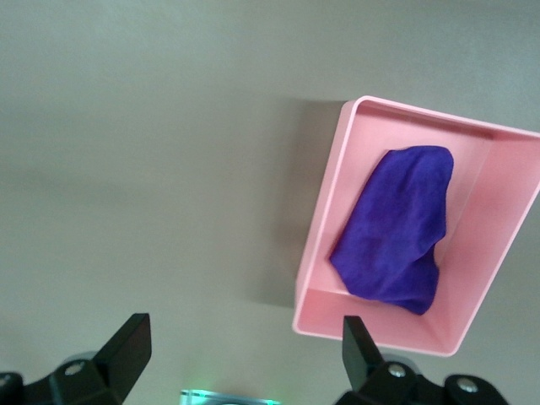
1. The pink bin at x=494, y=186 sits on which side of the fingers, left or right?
right
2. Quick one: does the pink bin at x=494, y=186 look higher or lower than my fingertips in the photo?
higher
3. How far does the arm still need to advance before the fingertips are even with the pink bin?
approximately 28.1 cm
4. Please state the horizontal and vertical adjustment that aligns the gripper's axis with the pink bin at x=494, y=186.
right 31.5 cm, up 5.1 cm
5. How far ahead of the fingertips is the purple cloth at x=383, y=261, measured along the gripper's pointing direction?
approximately 32.5 cm
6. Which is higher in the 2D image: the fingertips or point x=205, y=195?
point x=205, y=195
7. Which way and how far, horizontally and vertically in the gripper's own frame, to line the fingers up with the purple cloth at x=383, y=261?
right 18.3 cm, down 6.6 cm
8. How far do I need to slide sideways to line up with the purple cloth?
right 18.3 cm
